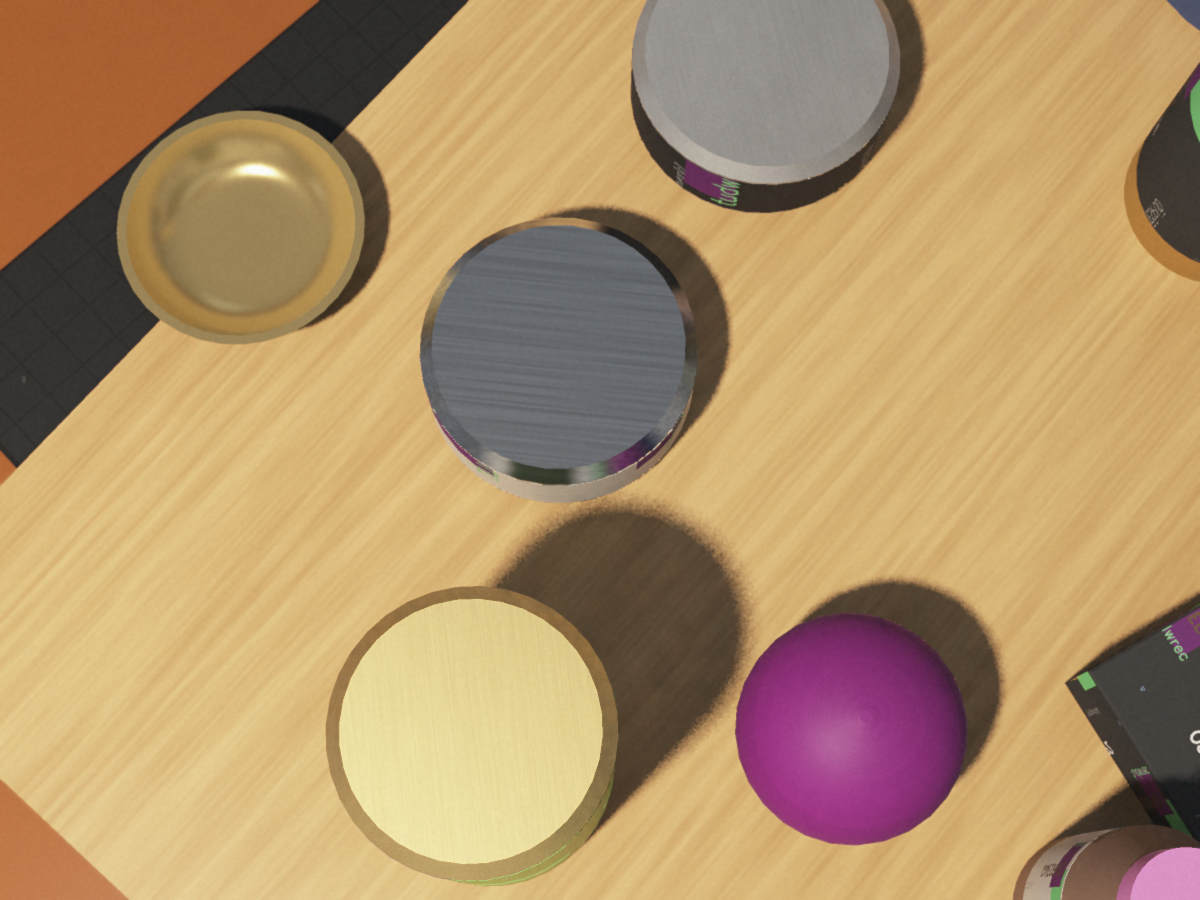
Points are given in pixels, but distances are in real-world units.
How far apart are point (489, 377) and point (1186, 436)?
0.223 meters

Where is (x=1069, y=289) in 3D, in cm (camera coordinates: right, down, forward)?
(15.2, -5.2, 62.6)

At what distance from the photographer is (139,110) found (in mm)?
1400

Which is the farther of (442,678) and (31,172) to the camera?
(31,172)

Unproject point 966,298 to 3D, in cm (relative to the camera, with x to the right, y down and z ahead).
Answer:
(11.9, -4.9, 62.6)

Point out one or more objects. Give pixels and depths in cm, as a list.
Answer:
- can (474, 736): 48.3 cm
- ball (851, 729): 52.7 cm

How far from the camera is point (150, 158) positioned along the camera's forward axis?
2.020ft

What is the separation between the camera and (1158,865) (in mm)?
481

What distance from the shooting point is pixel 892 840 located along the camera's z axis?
1.921ft

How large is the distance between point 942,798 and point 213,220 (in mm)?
293

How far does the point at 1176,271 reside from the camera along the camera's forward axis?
0.626m

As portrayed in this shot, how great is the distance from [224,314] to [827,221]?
197 mm

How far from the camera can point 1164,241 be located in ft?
2.018

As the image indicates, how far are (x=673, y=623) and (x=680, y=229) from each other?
0.425ft

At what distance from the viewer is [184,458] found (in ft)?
2.009

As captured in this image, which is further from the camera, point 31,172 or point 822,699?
point 31,172

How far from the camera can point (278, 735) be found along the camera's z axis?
1.943 ft

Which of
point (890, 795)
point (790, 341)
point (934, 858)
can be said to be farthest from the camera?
point (790, 341)
